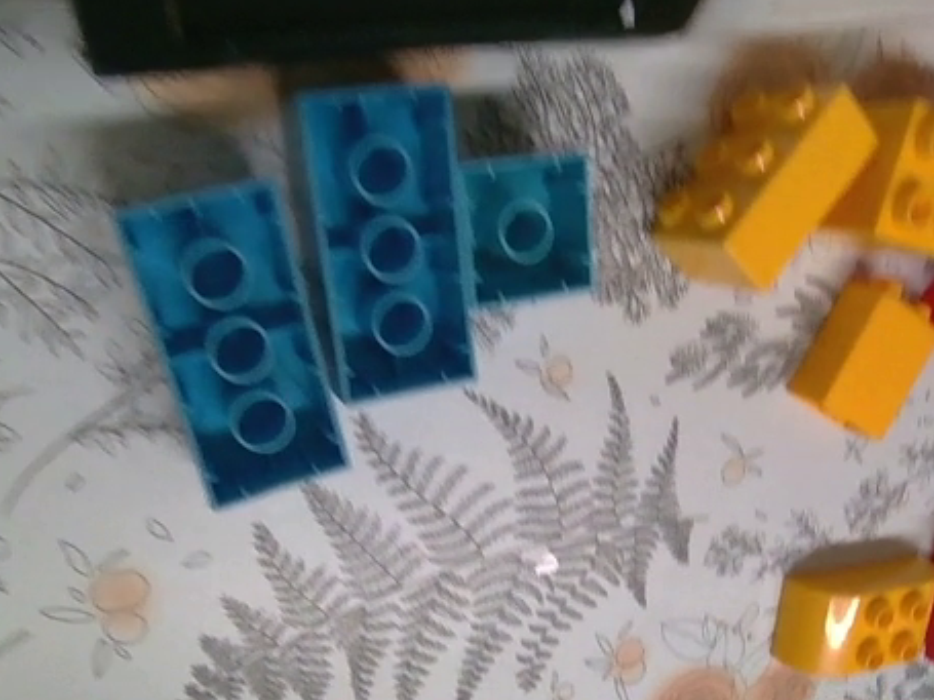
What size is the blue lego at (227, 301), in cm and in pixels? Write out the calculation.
Real size ≈ 6.2 cm
Endpoints: (193, 194), (285, 484)
Apparent size = √((285 - 193)² + (484 - 194)²) = 304 px
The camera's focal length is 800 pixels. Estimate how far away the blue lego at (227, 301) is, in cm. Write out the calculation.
Depth = focal length × real size / apparent size = 800 × 6.2 / 304 = 16.3 cm
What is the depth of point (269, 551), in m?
0.205
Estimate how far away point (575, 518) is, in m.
0.236
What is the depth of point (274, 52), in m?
0.144
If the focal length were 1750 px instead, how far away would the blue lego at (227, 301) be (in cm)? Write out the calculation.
Depth = focal length × real size / apparent size = 1750 × 6.2 / 304 = 35.7 cm
